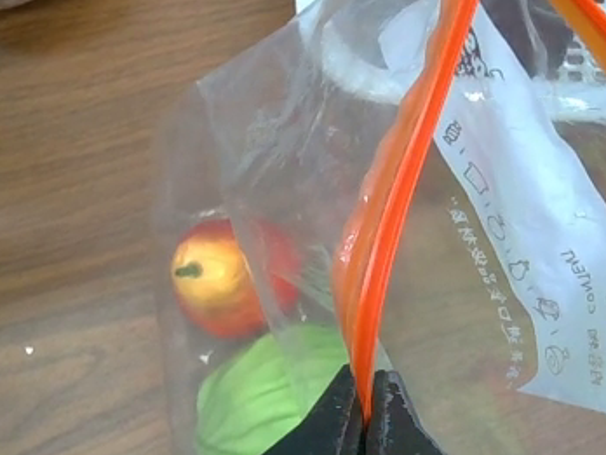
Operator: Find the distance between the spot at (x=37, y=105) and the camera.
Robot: The spot at (x=37, y=105) sits about 37.4 cm away.
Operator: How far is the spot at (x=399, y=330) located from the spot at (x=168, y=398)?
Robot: About 12.4 cm apart.
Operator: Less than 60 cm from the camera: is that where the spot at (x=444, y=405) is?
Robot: Yes
